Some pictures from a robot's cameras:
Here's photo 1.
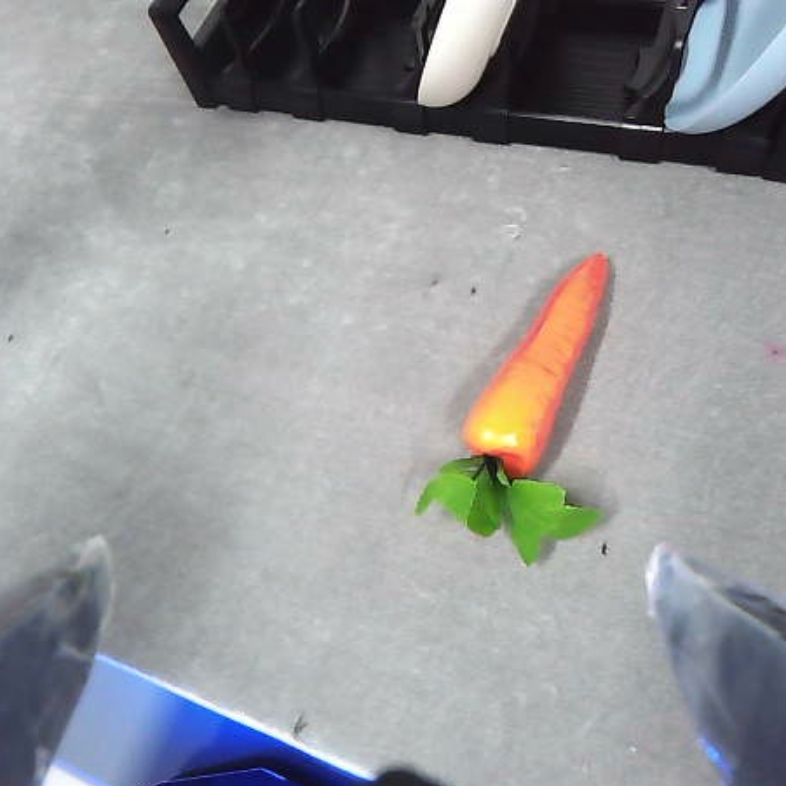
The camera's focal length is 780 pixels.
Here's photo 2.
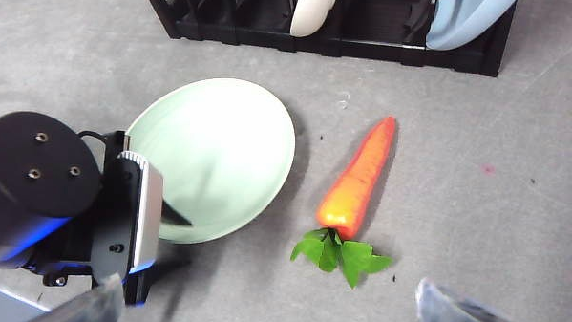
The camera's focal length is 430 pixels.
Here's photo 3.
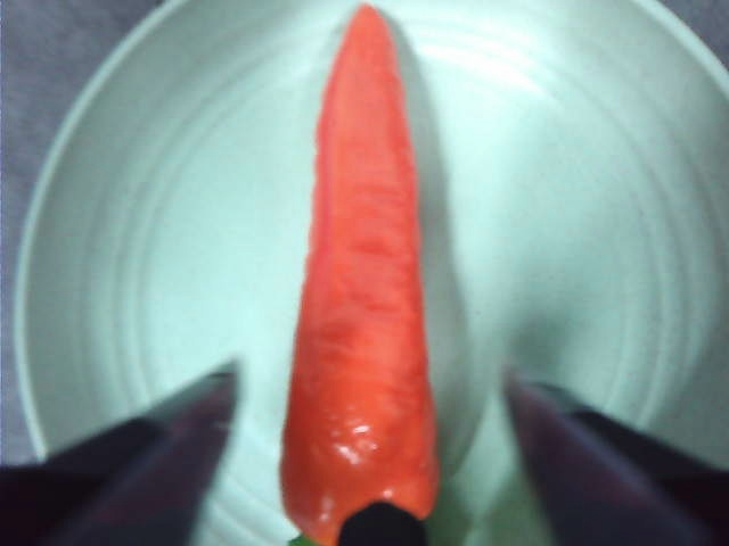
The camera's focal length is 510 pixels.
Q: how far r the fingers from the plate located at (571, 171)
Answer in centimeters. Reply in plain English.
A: Around 7.8 cm, I'd say.
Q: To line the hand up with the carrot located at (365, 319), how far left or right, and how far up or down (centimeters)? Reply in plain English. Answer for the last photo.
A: 0.2 cm to the left and 1.9 cm up to line up with the carrot located at (365, 319).
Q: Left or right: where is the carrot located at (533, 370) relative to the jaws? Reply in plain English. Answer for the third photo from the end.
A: From what I can see, right.
